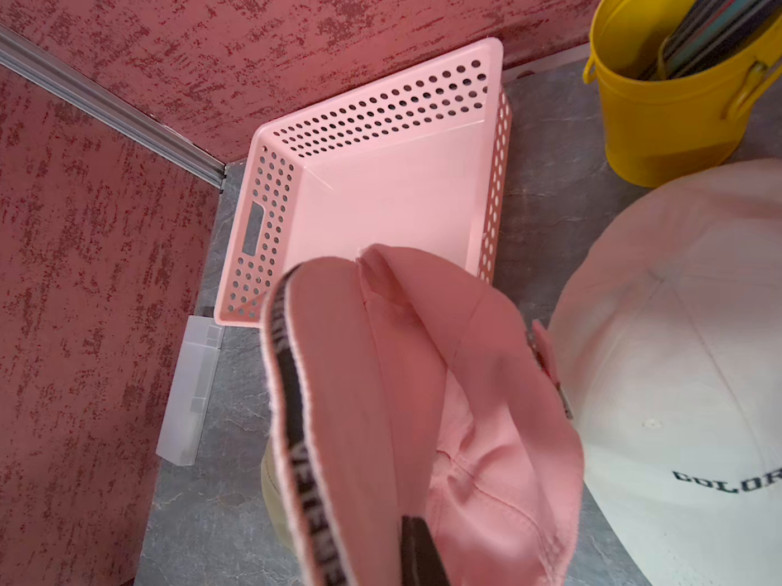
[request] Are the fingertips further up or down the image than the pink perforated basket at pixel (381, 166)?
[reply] Down.
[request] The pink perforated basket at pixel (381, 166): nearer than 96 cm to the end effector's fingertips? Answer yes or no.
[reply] Yes.
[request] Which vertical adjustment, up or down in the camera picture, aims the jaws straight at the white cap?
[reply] Up.
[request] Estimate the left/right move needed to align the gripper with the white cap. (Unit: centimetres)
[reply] 15.6 cm to the right.
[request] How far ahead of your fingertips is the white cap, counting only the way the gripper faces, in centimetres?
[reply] 9.5 cm.
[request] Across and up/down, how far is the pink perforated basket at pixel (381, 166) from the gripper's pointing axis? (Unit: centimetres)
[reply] 1.2 cm to the left / 4.7 cm up.
